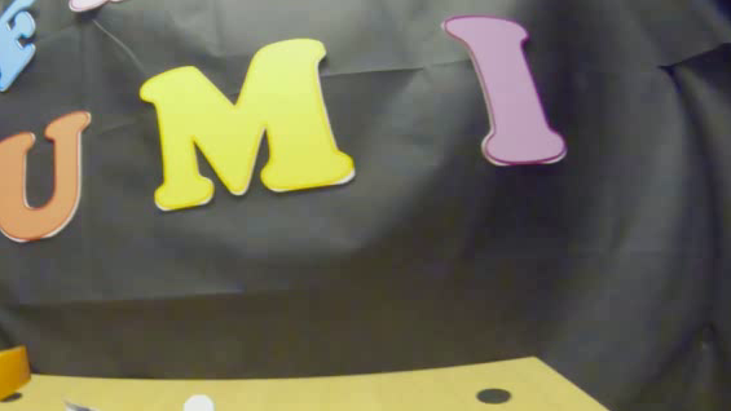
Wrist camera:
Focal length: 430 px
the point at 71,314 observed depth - 0.632 m.
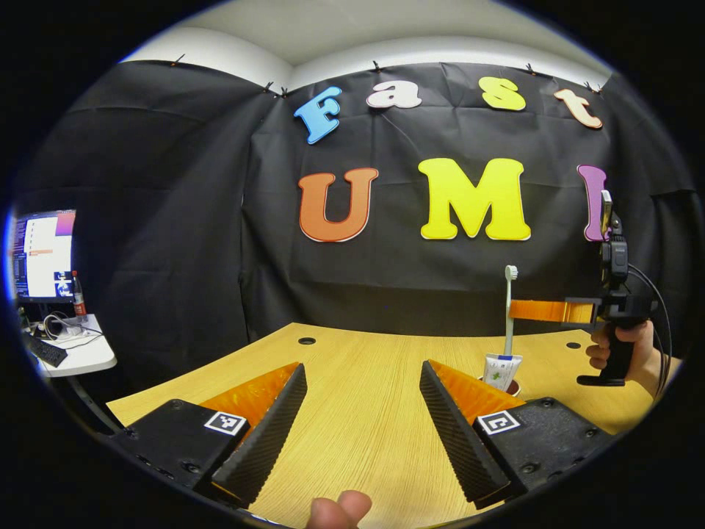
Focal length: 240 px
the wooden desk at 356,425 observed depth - 0.303 m.
